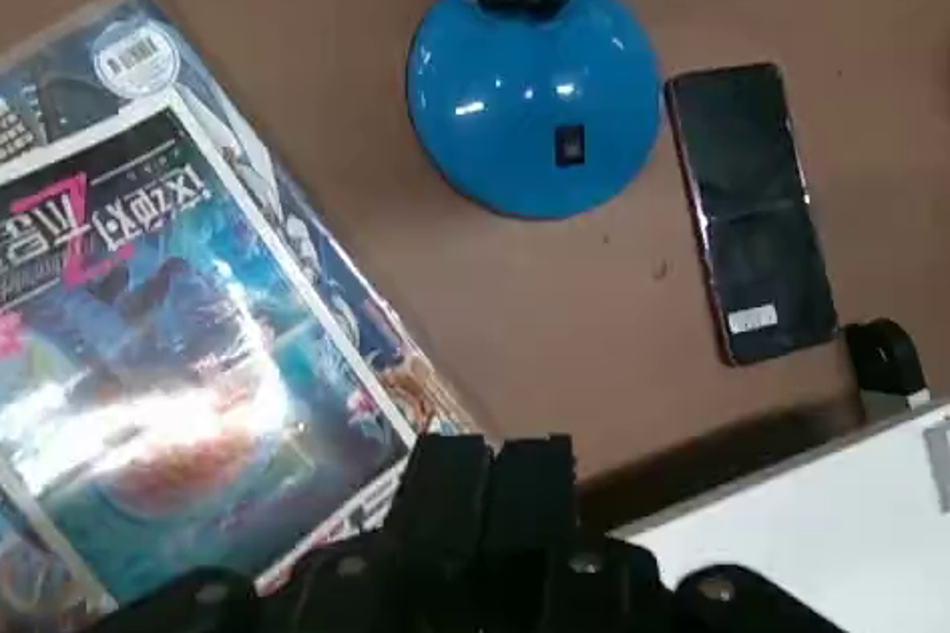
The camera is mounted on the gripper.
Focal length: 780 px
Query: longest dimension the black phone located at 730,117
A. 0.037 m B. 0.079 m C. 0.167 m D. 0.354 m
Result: C.
